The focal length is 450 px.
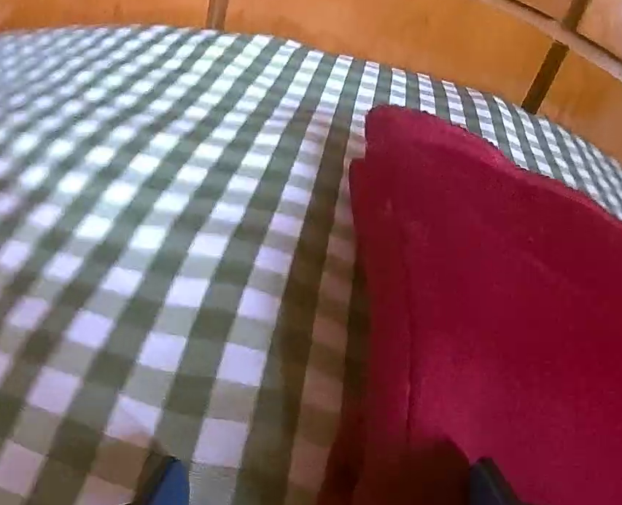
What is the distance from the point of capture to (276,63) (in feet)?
1.296

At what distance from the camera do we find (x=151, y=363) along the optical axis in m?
0.136

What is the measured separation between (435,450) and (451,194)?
0.125 metres

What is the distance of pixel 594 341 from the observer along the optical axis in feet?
0.455

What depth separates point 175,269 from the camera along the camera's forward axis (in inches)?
6.83

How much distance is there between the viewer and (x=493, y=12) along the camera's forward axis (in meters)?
0.428

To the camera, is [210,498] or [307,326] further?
[307,326]

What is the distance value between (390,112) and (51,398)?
22.7 cm

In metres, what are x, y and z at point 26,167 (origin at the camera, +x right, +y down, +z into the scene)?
(-0.155, -0.055, 0.211)

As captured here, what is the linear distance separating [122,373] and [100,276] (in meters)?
0.049

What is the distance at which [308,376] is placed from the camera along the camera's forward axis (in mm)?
146

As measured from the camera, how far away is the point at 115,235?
0.184 meters

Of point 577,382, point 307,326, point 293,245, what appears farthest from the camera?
point 293,245

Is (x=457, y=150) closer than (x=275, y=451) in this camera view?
No

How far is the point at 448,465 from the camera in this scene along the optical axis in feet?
0.333

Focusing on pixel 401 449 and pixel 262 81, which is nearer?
pixel 401 449

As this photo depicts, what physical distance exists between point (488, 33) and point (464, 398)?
47.1 centimetres

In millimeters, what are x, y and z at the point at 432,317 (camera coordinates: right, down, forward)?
(38, 19, 134)

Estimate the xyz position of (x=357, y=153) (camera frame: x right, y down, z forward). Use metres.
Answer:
(0.030, -0.066, 0.293)

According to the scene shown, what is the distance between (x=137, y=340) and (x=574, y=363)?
0.490 ft

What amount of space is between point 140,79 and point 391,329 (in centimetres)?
30.1

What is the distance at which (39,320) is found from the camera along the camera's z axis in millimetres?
140

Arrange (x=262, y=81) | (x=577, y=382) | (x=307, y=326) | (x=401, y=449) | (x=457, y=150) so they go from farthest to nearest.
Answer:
(x=262, y=81) → (x=457, y=150) → (x=307, y=326) → (x=577, y=382) → (x=401, y=449)
